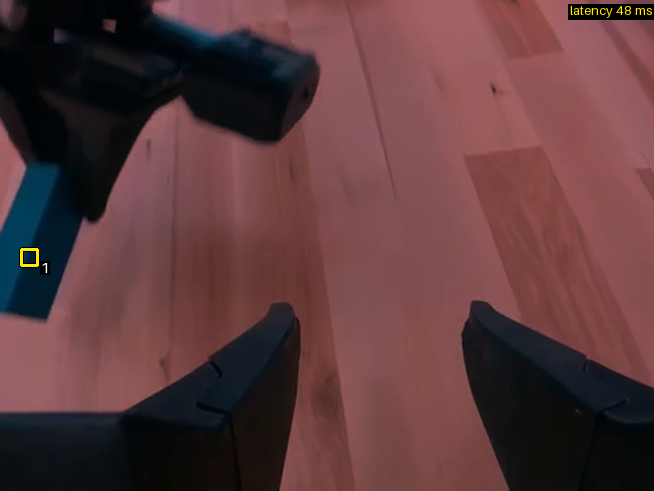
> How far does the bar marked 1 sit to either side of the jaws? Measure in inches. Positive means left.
+5.1
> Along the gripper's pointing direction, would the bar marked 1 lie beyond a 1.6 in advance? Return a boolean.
true
